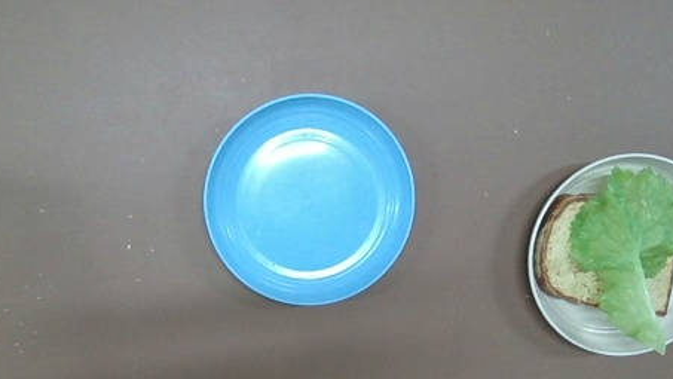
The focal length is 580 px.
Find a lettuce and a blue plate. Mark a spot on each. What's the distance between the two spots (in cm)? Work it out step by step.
Lettuce: at (635, 223), depth ≈ 53.4 cm
Blue plate: at (308, 185), depth ≈ 55.8 cm
Gap in the image plane ≈ 30.7 cm
Depth gap = 55.8 - 53.4 = 2.4 cm
Straight-line distance = √(gap in the image plane² + depth gap²) = √(30.7² + 2.4²) = 30.8 cm
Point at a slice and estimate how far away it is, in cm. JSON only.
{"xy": [559, 275], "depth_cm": 55.8}
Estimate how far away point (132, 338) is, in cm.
57.8
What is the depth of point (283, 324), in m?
0.581
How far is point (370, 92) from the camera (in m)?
0.558
